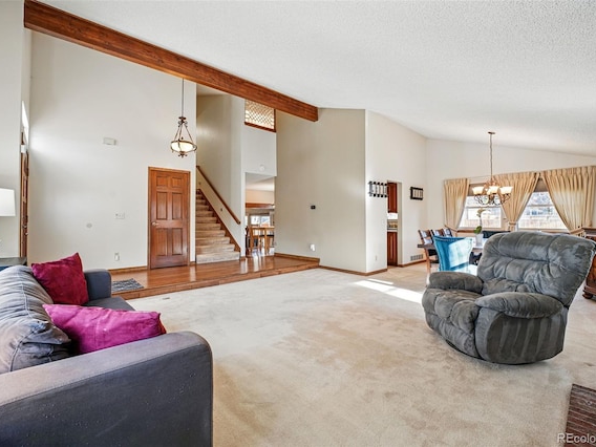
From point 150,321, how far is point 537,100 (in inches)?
185

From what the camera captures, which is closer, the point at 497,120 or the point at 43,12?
the point at 43,12

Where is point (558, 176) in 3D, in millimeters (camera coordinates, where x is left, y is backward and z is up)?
(-5520, -6557, 989)

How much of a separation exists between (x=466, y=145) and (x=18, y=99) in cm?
875

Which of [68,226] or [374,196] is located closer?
[68,226]

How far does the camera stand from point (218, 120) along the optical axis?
8152 mm

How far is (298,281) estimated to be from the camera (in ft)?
17.9

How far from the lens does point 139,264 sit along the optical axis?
233 inches

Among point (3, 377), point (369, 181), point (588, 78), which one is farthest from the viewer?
point (369, 181)

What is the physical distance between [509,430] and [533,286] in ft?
4.64

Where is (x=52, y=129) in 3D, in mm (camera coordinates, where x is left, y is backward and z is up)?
(4159, -4995, 1592)

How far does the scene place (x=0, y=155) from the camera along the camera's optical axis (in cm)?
310

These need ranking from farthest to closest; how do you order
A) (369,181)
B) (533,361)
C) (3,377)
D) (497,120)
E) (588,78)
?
(369,181) → (497,120) → (588,78) → (533,361) → (3,377)

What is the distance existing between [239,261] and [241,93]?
12.2ft

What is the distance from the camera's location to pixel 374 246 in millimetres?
6396

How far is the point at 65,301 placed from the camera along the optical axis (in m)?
2.16

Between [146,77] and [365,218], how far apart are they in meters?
5.27

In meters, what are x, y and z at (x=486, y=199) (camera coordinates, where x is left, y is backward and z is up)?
(-3.87, -6.32, 0.49)

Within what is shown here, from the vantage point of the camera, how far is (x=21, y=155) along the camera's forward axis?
3646 millimetres

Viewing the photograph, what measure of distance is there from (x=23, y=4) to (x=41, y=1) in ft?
0.57

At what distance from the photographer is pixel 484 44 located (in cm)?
271

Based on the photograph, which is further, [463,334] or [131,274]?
[131,274]

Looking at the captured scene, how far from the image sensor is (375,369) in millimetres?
2321
